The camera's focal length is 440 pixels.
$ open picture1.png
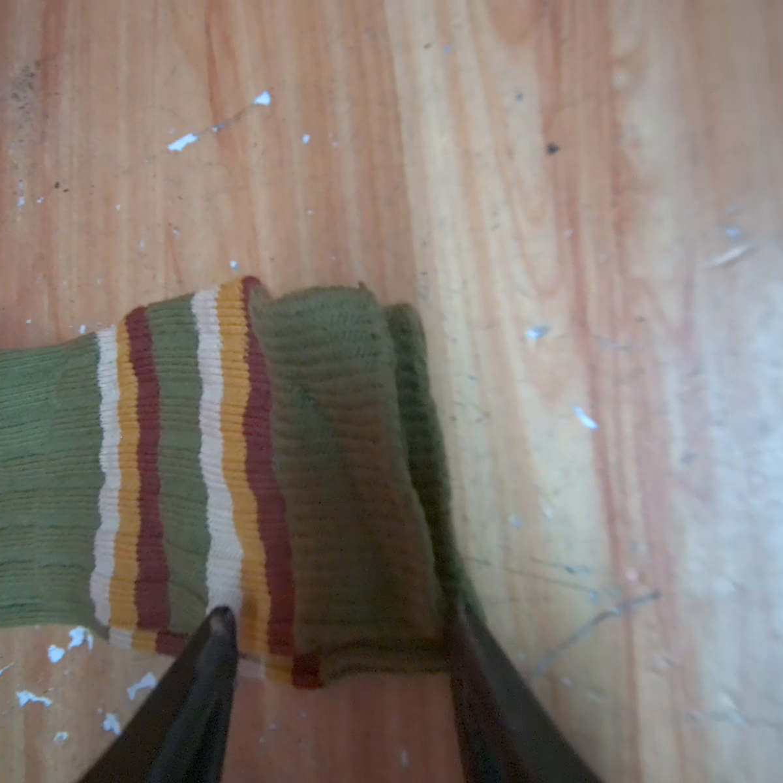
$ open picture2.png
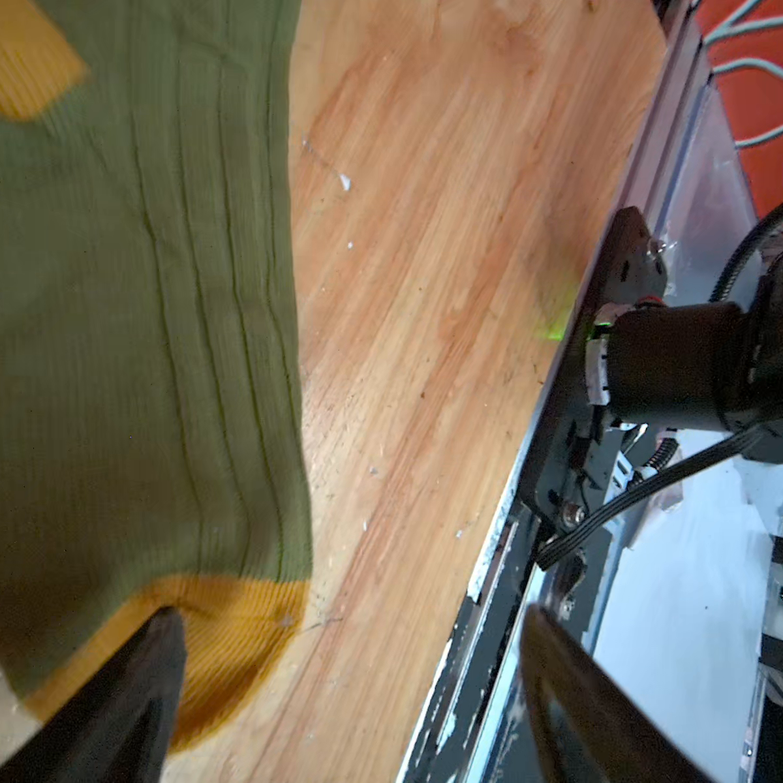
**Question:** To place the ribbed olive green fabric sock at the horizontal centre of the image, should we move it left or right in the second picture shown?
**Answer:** right

